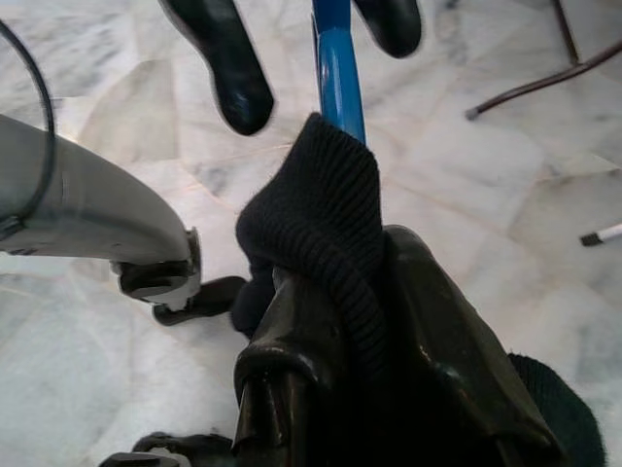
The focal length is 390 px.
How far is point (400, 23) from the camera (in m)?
0.133
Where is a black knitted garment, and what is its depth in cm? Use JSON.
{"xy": [312, 224], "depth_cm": 6.8}
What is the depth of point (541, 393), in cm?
7.5
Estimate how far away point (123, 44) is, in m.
1.063
